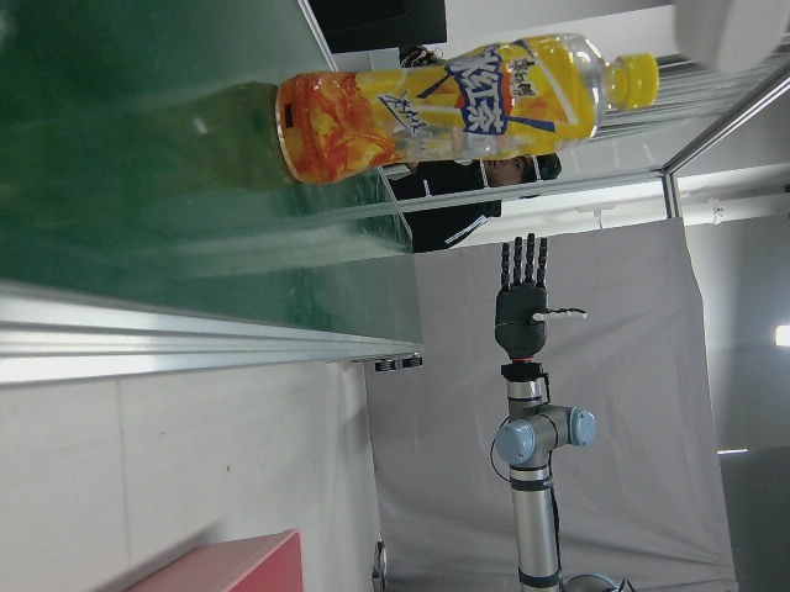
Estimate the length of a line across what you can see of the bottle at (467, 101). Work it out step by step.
Physical size: about 5.8 cm
Endpoints: (460, 57), (477, 158)
Size in pixels = sqrt((477 - 460)^2 + (158 - 57)^2) = 102 px
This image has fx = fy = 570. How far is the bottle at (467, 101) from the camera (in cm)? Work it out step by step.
Distance = focal length * physical size / size in pixels = 570 * 5.8 / 102 = 32.4 cm
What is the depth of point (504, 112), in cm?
32.2
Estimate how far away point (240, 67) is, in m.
0.285
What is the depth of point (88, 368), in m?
0.146
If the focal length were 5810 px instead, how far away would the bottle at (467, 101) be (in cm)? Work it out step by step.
Distance = focal length * physical size / size in pixels = 5810 * 5.8 / 102 = 330.4 cm
